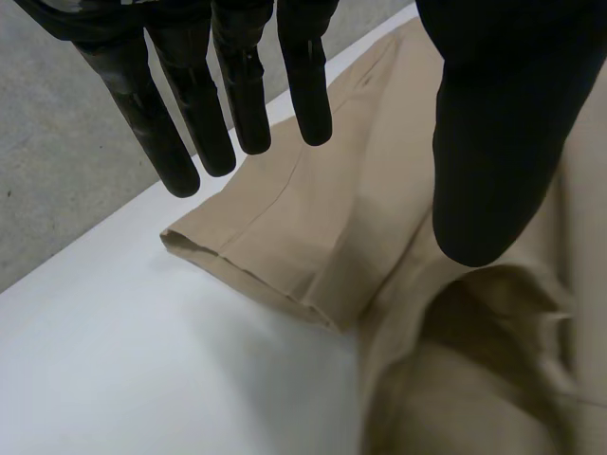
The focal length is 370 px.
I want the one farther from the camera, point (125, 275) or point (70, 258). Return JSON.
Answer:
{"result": "point (70, 258)"}
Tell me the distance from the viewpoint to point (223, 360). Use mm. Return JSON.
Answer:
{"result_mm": 228}
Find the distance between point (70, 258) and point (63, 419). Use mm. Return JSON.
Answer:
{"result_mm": 309}
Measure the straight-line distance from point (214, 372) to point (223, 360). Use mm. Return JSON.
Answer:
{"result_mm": 8}
